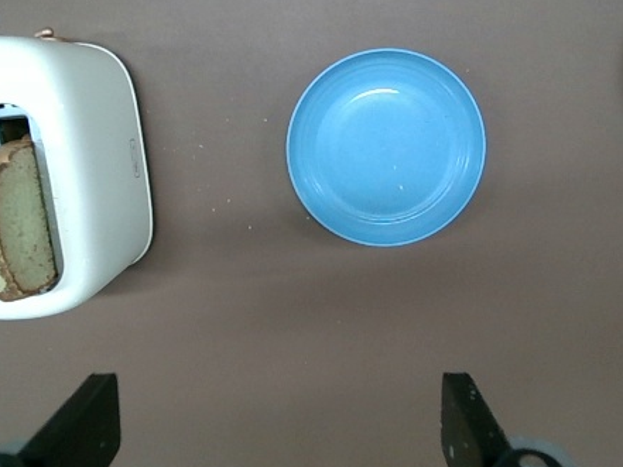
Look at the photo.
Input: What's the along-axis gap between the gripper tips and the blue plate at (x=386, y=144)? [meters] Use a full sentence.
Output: The blue plate at (x=386, y=144) lies ahead of the gripper tips, along the gripper axis, by 0.406 m.
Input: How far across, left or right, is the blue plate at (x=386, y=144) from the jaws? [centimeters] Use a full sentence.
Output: The arm's lateral step to align the jaws with the blue plate at (x=386, y=144) is 8.1 cm to the right.
